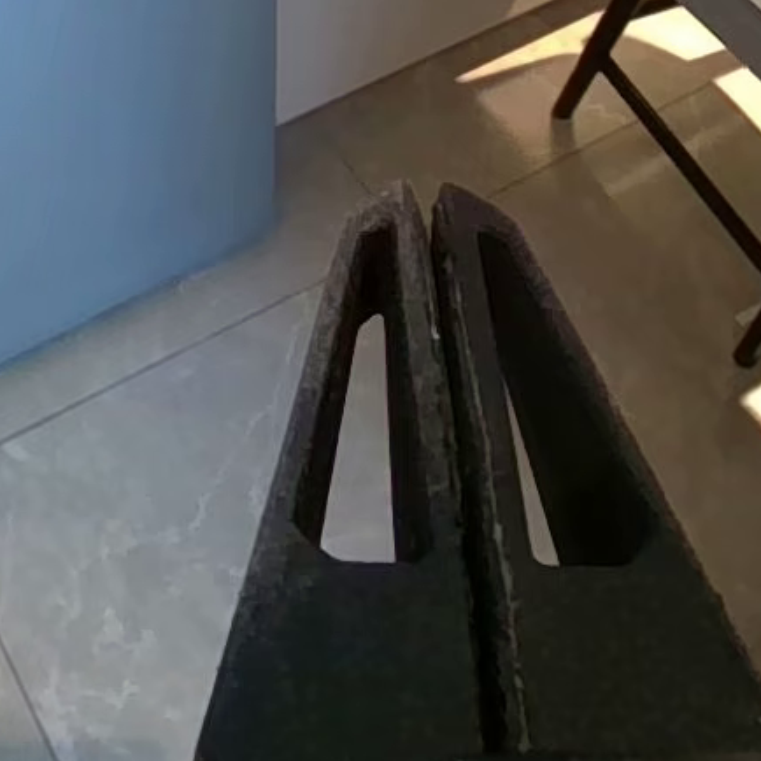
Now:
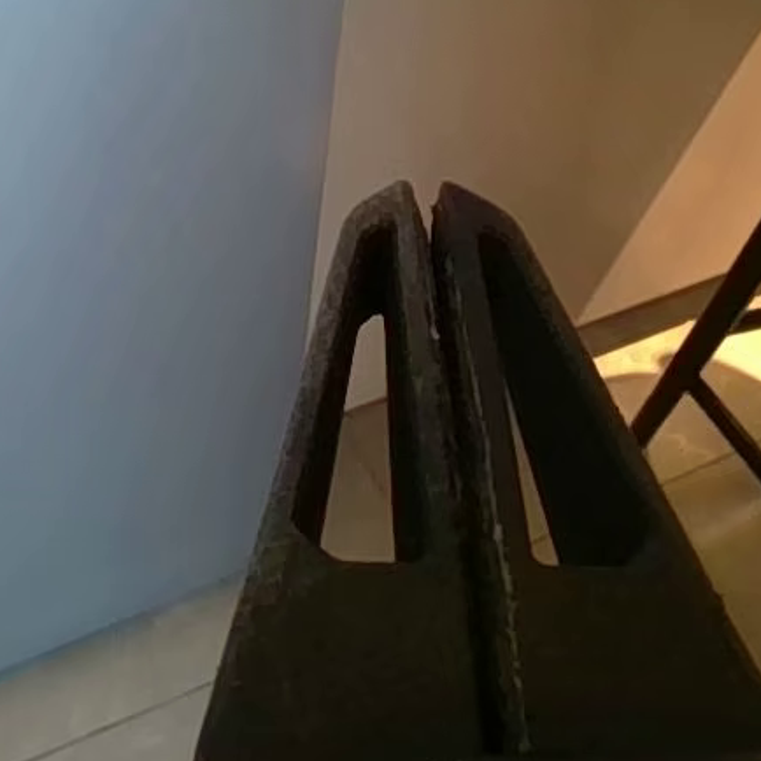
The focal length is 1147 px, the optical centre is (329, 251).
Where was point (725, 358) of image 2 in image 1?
[638, 36]
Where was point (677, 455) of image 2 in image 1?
[597, 121]
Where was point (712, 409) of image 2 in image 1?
[621, 85]
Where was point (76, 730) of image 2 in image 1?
[129, 369]
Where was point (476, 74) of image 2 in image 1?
out of view
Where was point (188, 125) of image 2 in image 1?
out of view
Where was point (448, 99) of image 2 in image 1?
out of view
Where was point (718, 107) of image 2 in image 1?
out of view
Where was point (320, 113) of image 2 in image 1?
out of view
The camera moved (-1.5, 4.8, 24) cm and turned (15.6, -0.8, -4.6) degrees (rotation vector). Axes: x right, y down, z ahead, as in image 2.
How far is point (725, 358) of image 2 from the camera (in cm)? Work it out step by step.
Same point in image 1: (638, 36)
Lens distortion: small
Without the rotation = (638, 36) rotated by (-15.6, 0.8, 4.6) degrees = (656, 376)
Parallax in x = 656 - 725 = -69 px
Pixels from centre = 656 - 329 = 327 px
Depth = (focal length × move right - pixels from centre × move ahead) / parallax = (1147 × (-1.5) - 327 × 24) / (-69) = (-1720.5 - 7848) / (-69) = -9568.5 / (-69) = 138.7 cm
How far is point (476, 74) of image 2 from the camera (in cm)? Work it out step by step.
Same point in image 1: out of view, so can't triangulate
Depth ≈ 92.5 cm
